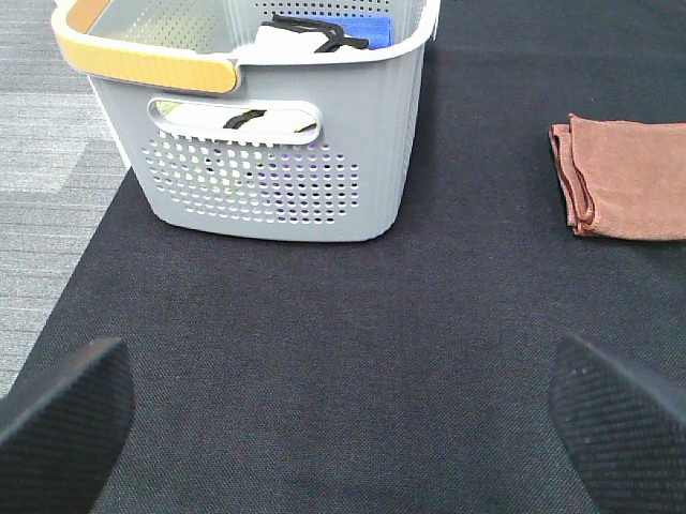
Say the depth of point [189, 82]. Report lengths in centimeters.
32.4cm
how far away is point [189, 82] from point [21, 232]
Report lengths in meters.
1.245m
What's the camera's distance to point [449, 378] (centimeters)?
37.6cm
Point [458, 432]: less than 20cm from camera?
Nope
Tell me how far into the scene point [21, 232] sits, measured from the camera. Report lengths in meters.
1.343m
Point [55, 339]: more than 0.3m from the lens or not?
Yep
